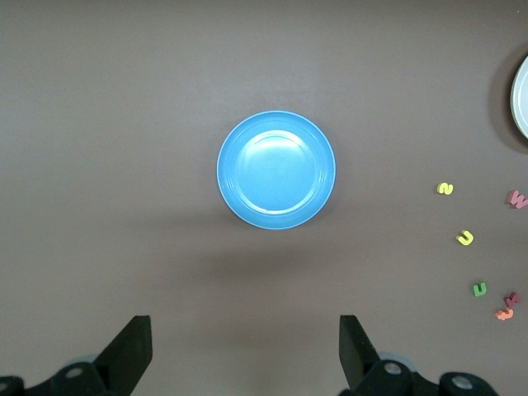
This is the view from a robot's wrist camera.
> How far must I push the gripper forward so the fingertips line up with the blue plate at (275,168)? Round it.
39 centimeters along the approach axis.
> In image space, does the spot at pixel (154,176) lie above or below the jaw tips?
In the photo, the spot at pixel (154,176) is above the jaw tips.
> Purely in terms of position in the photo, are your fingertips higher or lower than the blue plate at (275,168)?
In the photo, the fingertips appear lower than the blue plate at (275,168).
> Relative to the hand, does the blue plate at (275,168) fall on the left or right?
Right, I think.
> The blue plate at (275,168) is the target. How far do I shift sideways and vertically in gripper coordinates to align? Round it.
The gripper should go 3 centimeters right and 8 centimeters up.
